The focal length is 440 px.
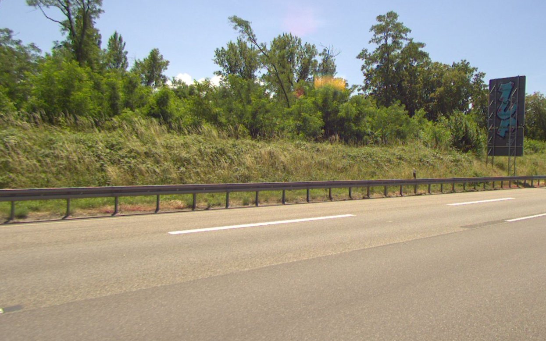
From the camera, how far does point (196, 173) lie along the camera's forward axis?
17874 mm

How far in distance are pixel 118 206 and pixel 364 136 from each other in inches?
837

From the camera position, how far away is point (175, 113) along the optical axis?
27616 millimetres

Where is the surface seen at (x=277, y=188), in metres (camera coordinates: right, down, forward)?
(0.21, 0.68, 17.29)

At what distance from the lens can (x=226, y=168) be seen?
1887 cm

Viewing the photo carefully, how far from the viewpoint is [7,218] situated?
12.0 meters

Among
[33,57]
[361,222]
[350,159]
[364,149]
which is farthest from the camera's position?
[33,57]

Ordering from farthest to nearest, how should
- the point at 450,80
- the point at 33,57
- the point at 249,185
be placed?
the point at 450,80, the point at 33,57, the point at 249,185

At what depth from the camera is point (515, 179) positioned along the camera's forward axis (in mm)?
33518

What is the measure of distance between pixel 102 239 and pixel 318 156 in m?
15.4

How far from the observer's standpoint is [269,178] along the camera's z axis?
19.4 m

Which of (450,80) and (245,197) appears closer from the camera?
(245,197)

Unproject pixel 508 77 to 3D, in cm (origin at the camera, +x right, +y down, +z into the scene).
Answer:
(1979, -749, 3541)

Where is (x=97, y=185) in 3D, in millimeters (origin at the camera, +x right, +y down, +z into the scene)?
(-5794, 471, 14744)

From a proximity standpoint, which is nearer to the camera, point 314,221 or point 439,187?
point 314,221

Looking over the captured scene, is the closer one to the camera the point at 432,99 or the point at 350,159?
the point at 350,159

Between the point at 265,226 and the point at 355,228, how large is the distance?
7.31 ft

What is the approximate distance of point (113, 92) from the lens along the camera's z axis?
24.6 meters

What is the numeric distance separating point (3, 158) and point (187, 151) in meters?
6.59

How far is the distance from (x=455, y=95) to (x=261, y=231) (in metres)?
62.1

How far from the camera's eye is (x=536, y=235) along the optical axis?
8963 mm

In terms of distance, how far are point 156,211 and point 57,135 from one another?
5440mm

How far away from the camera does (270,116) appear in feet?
111
